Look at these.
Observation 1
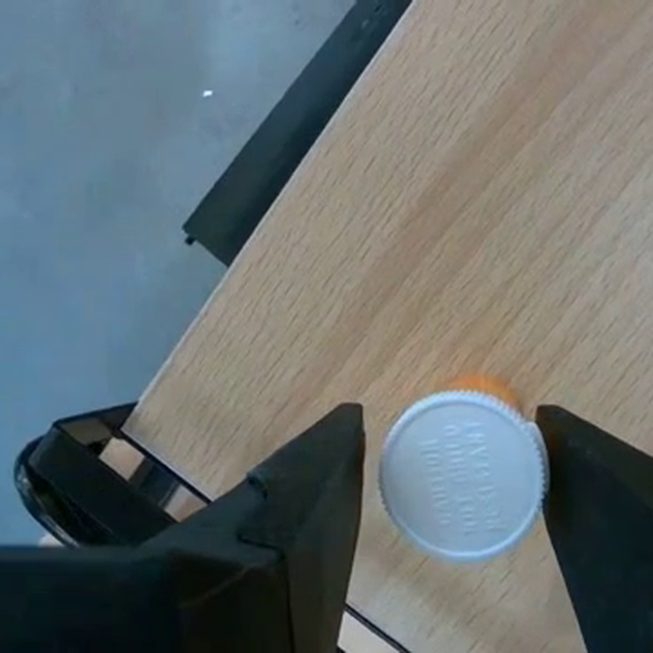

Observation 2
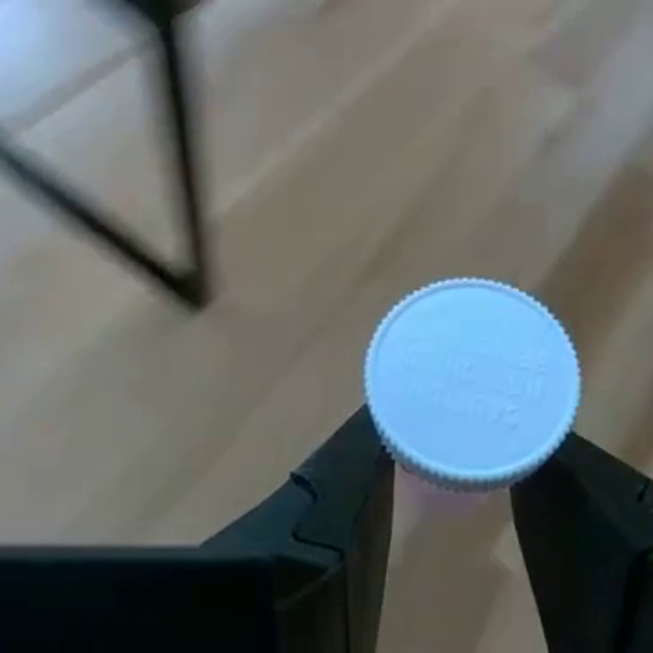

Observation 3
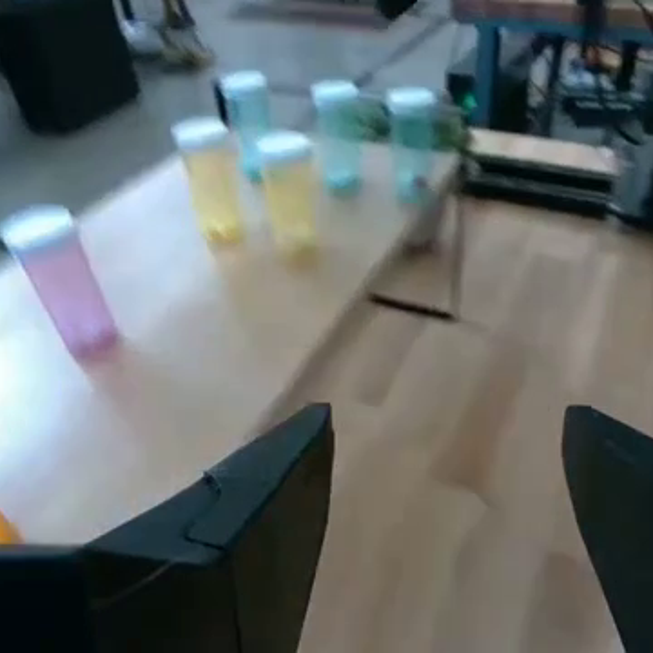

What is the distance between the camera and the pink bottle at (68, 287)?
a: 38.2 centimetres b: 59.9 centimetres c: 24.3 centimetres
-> c
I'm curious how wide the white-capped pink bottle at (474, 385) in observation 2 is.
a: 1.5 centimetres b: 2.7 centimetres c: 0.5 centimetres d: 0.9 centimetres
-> b
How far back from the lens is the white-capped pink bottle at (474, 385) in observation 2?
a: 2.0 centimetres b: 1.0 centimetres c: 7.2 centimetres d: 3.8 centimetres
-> c
